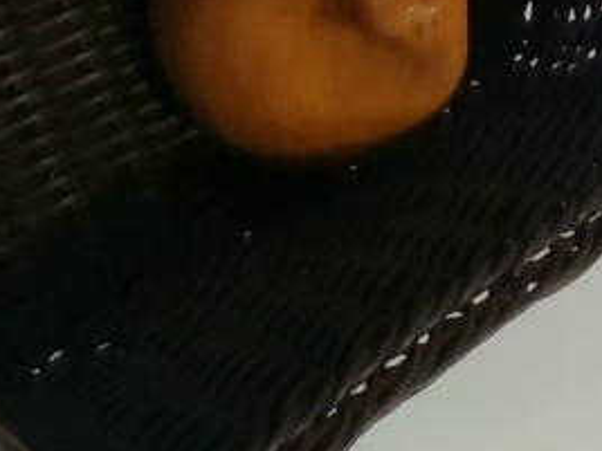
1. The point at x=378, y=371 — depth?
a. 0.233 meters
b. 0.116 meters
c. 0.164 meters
a
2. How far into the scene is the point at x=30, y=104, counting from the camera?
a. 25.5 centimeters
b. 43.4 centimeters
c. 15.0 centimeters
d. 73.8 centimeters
a
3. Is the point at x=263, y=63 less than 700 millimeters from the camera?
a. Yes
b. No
a
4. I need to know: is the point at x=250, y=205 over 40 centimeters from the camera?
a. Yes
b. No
b
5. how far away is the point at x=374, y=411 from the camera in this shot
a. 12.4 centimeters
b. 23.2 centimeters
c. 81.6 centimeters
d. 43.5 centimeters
b
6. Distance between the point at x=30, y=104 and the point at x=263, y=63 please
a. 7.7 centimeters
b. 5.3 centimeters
b
